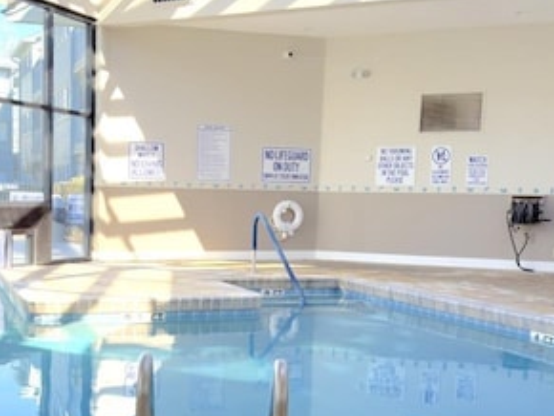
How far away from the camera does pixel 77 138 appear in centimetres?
1006

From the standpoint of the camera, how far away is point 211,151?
1069 cm

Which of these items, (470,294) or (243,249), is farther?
(243,249)

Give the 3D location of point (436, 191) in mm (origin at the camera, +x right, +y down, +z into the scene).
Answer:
(2103, -201, 10843)

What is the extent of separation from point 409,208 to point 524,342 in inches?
182

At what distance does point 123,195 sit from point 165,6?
2.49 meters

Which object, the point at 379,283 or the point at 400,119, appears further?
the point at 400,119

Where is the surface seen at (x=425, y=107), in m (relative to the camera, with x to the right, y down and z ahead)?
(1.95, -1.33, 10.89)

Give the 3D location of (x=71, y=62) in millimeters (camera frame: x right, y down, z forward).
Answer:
(-2691, -1909, 10085)

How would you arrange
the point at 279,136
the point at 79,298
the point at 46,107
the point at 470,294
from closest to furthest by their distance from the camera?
the point at 79,298 → the point at 470,294 → the point at 46,107 → the point at 279,136

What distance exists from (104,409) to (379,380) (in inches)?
80.1

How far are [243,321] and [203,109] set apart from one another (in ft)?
14.4

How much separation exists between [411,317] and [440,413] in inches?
114

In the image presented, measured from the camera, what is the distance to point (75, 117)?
1001cm

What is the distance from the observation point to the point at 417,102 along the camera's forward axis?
10885mm

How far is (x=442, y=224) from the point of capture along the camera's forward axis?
10.8 m

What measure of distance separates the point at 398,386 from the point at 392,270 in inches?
191

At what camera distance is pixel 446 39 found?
1080cm

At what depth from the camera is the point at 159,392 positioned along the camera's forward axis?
4.77 metres

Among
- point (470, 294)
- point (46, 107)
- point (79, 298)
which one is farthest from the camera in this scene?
point (46, 107)

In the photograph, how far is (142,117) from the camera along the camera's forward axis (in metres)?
10.4

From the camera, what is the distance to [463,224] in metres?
10.7

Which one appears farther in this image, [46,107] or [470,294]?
[46,107]
